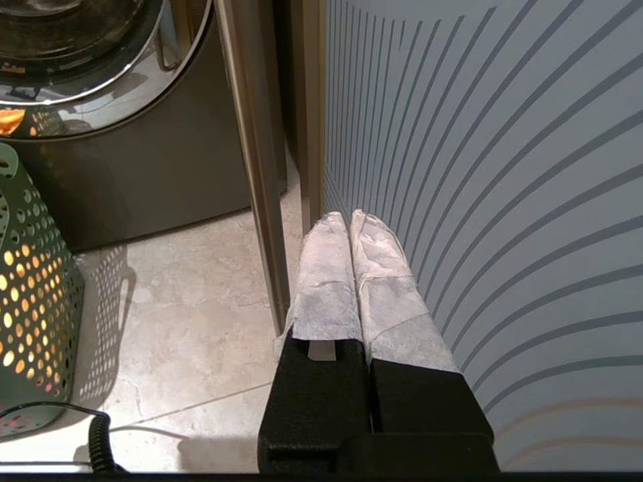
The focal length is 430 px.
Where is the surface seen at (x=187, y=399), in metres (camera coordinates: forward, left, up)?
(0.708, 0.222, -0.262)

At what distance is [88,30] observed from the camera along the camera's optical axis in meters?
0.61

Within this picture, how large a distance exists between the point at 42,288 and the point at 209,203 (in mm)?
335

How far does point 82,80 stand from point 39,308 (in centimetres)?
34.5

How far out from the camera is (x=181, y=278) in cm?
85.0

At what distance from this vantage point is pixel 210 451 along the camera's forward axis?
0.66m

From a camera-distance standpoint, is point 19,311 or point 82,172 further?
point 82,172

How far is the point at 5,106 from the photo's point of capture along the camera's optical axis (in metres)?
0.60

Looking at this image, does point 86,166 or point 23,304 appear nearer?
point 23,304

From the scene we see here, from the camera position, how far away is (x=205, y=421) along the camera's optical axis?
2.245ft

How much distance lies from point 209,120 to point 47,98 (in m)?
0.24

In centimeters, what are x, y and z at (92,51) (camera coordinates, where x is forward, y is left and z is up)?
(62.1, 33.6, 27.7)

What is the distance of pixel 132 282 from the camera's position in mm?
844

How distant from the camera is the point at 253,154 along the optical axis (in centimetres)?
32.2

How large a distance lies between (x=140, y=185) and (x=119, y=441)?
17.14 inches

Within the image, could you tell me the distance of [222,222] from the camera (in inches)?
36.71

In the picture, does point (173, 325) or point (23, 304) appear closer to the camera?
point (23, 304)
